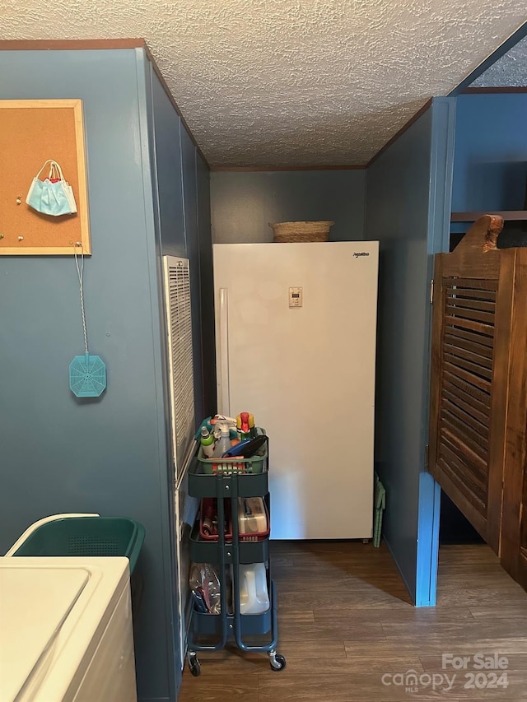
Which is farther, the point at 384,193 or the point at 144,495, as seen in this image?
the point at 384,193

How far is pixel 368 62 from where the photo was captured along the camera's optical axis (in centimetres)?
155

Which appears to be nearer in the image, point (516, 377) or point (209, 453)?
point (516, 377)

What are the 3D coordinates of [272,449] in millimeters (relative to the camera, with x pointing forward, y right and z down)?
(2592, 46, 523)

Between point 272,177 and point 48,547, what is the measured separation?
237 cm

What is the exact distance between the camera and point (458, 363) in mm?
1733

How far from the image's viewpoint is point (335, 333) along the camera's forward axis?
8.21 ft

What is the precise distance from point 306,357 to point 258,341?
263mm

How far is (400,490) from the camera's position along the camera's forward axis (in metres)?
2.42

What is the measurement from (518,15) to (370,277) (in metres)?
1.29

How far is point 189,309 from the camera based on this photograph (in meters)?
2.19

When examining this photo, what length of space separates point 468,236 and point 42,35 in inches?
56.0

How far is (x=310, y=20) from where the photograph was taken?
1.29 meters

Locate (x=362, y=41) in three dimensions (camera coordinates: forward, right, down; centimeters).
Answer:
(141, 29, -89)

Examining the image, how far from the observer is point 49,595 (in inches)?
41.0

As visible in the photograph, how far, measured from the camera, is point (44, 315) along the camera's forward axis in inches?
60.2

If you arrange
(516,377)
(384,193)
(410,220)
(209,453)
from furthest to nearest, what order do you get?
1. (384,193)
2. (410,220)
3. (209,453)
4. (516,377)

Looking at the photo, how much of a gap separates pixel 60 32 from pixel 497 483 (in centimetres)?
175

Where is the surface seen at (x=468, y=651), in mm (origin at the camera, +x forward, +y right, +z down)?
(1942, 812, 1193)

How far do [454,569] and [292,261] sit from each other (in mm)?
1750

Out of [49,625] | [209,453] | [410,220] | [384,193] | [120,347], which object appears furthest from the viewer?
[384,193]

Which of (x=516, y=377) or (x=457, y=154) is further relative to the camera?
(x=457, y=154)

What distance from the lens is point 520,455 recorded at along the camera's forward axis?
4.15 feet
